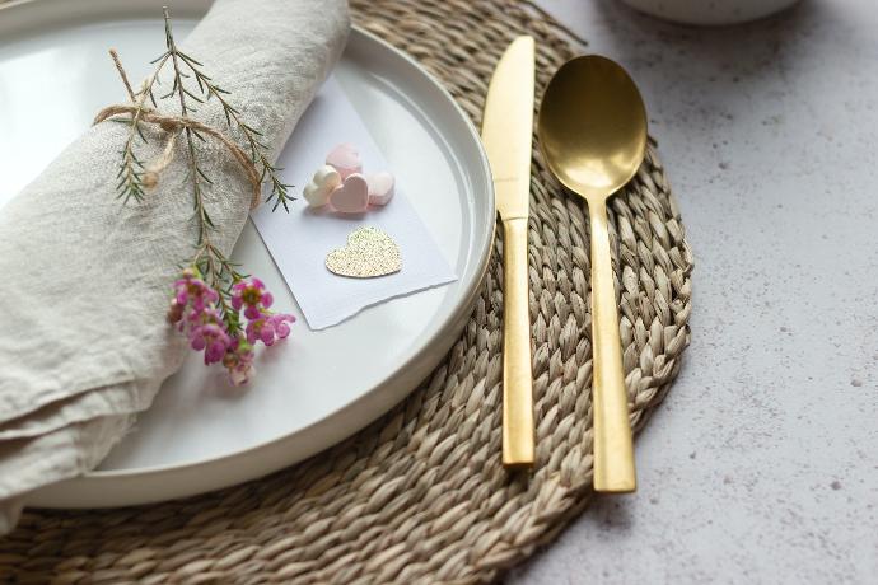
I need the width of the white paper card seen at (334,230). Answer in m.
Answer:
I'd put it at 0.064 m.
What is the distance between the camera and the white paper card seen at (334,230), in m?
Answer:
0.727 m or so.
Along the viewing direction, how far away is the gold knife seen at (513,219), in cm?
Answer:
74.6 cm, roughly.
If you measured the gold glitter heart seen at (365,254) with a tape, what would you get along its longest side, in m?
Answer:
It's about 0.031 m long.
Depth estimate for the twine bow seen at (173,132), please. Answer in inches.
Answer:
Around 27.7 in.
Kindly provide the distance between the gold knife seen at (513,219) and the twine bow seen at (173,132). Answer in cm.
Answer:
My estimate is 15.4 cm.
